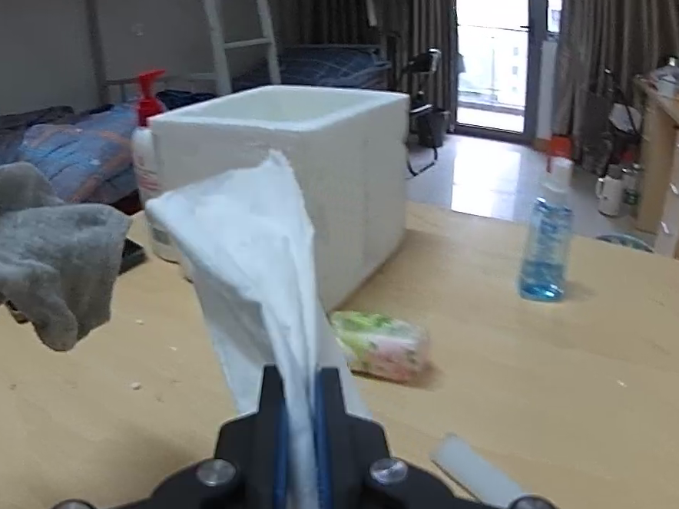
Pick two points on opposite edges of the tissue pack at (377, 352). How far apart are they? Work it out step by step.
True span ≈ 4.4 cm
Endpoints: (372, 377), (386, 315)
Apparent span = √((386 − 372)² + (377 − 315)²) = 64 px
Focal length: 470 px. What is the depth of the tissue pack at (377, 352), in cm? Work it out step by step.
Depth = focal length × true span / apparent span = 470 × 4.4 / 64 = 32.3 cm
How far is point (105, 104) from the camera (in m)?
2.33
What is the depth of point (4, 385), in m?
0.32
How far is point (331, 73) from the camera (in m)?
3.12
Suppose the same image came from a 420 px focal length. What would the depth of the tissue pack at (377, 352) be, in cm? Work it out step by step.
Depth = focal length × true span / apparent span = 420 × 4.4 / 64 = 28.9 cm
